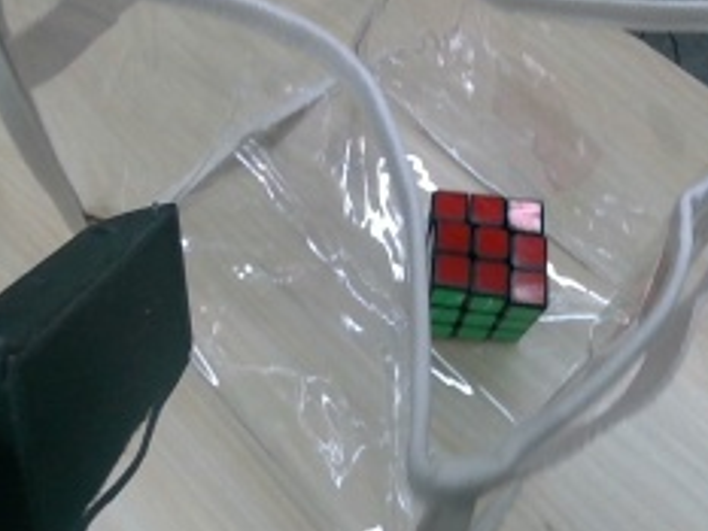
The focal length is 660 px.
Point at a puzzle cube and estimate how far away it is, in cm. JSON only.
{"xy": [484, 226], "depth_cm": 31.9}
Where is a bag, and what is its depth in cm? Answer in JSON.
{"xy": [262, 71], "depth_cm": 43.6}
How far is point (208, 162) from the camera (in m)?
0.395
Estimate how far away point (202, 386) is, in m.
0.327
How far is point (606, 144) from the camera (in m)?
0.434
